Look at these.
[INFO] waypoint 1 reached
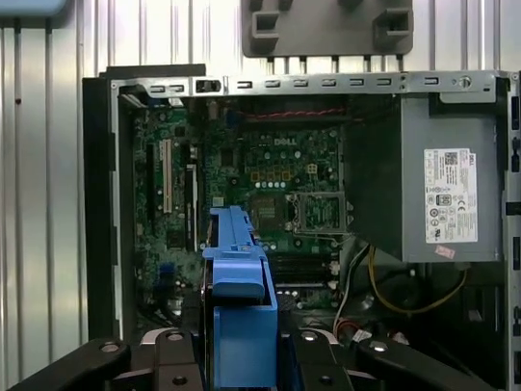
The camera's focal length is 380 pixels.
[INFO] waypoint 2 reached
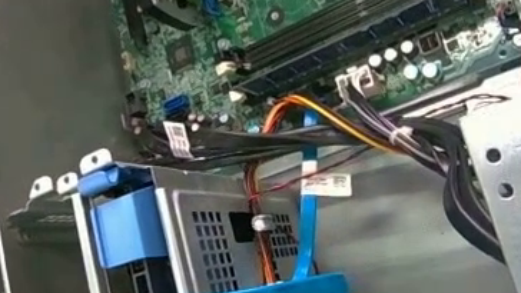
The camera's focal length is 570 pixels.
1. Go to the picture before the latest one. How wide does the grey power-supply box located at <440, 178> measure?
149 mm
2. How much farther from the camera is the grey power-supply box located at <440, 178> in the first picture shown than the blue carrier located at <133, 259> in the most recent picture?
87 mm
